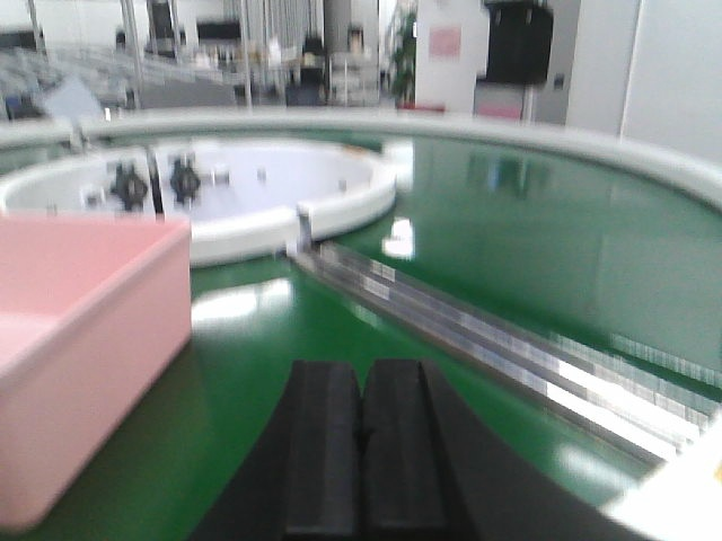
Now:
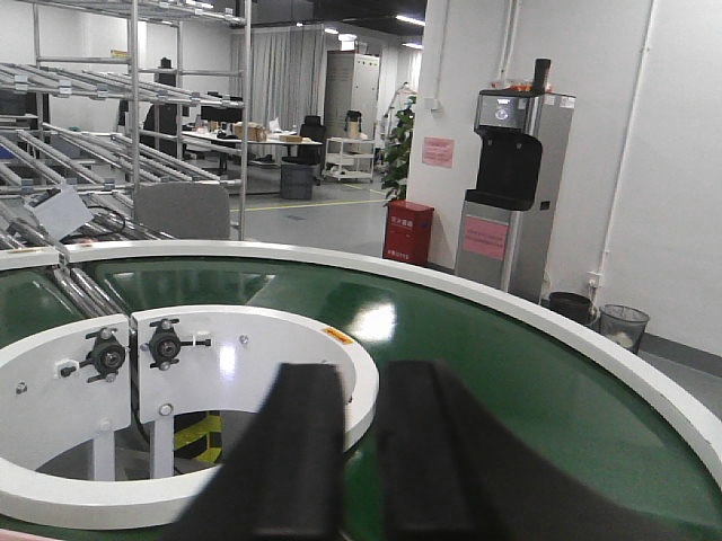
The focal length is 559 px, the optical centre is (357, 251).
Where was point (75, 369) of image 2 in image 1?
[100, 197]
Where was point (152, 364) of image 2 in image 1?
[175, 199]
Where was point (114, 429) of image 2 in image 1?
hidden
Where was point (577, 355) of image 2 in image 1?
[598, 159]
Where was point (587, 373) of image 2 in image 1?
[608, 168]
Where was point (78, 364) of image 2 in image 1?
[103, 192]
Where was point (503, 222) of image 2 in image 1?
[517, 106]
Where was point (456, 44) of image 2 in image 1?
out of view
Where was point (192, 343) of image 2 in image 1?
[211, 177]
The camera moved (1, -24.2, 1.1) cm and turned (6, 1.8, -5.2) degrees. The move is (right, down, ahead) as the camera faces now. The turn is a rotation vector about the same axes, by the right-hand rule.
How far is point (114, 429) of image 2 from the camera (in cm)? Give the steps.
In image 1: hidden, so can't triangulate
Depth ≈ 110.6 cm
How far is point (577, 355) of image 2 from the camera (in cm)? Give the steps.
In image 1: (598, 159)
Lens distortion: small
Without the rotation = (598, 159) rotated by (-6, -1.8, 5.2) degrees = (580, 240)
Parallax in y = 240 - 355 = -115 px
Pixels from centre = 240 - 251 = -11 px
Depth = (focal length · move down - pixels from centre · move ahead) / parallax = (559 · (-24.2) - (-11) · 1.1) / (-115) = (-13527.8 - (-12.1)) / (-115) = -13515.7 / (-115) = 117.5 cm
